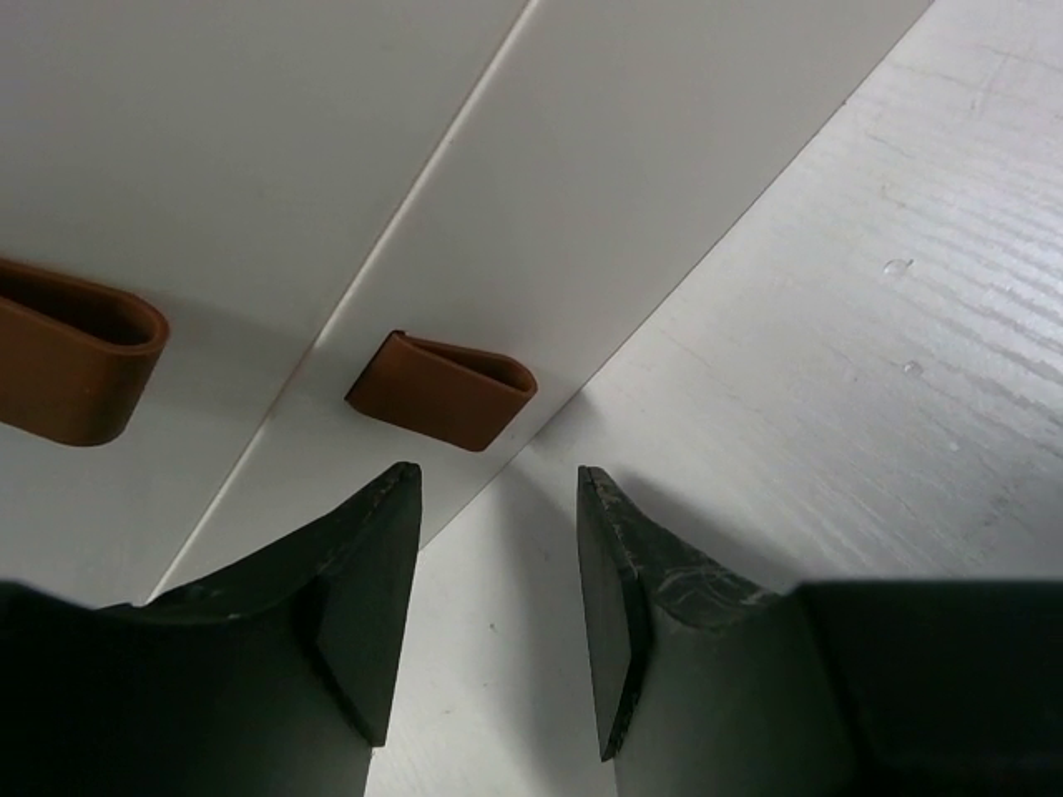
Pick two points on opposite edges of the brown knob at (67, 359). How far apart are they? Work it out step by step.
Physical span ~ 2.2 cm
Opposite edges: (47, 437), (88, 281)
Span in pixels = sqrt((88 - 47)**2 + (437 - 281)**2) = 161 px
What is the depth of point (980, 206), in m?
0.114
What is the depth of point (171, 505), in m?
0.134
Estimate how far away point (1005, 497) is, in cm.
10.8
